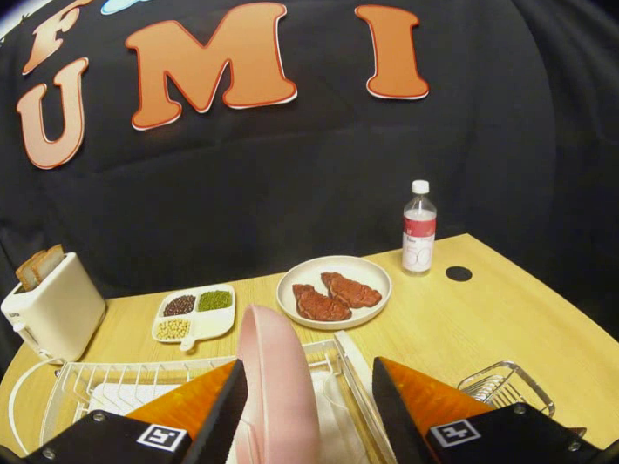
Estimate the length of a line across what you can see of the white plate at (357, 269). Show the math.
Real span ≈ 19.6 cm
Edges: (276, 292), (391, 292)
Apparent span = 391 - 276 = 115 px
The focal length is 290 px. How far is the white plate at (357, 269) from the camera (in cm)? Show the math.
Distance from the camera = focal length · real span / apparent span = 290 · 19.6 / 115 = 49.4 cm
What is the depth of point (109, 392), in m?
0.284
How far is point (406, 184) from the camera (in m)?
0.620
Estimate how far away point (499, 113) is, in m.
0.532
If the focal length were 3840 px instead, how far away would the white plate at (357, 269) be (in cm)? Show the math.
Distance from the camera = focal length · real span / apparent span = 3840 · 19.6 / 115 = 654.5 cm
